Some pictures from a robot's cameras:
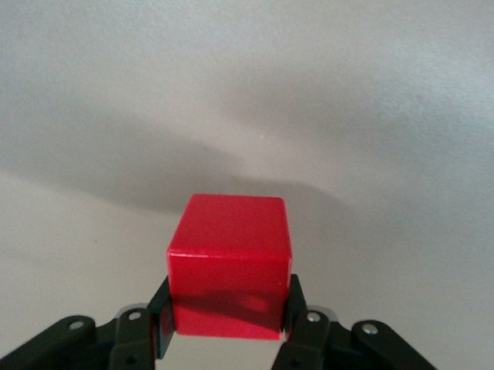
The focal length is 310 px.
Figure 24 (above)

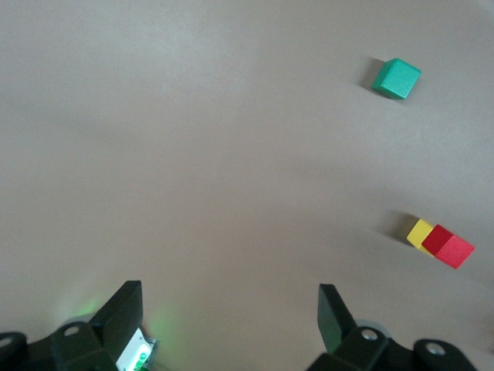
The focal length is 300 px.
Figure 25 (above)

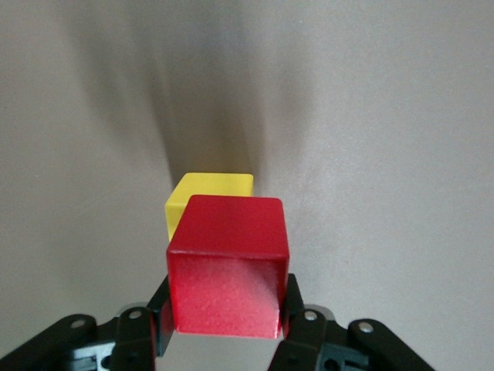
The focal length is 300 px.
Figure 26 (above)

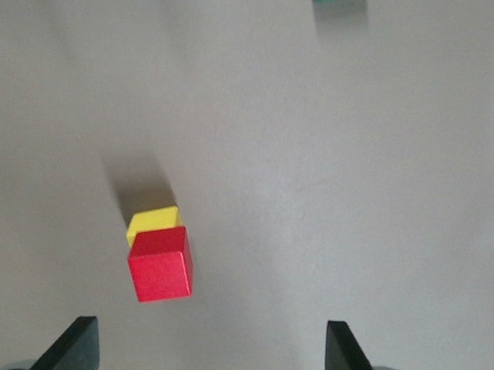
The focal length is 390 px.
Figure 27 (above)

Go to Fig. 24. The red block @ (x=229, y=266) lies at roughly 12.1 cm from the camera.
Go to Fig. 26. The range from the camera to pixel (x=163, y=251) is 24.8 cm.
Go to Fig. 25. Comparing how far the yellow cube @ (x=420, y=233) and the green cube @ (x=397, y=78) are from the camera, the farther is the yellow cube.
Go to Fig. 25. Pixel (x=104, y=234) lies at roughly 64.9 cm from the camera.
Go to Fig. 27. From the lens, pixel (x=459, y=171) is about 44.0 cm away.
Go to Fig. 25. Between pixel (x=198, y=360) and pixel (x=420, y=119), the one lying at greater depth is pixel (x=198, y=360).
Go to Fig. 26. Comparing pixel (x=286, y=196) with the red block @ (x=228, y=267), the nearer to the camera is the red block @ (x=228, y=267).
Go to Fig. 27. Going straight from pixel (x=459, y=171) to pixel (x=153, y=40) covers 35.7 cm.
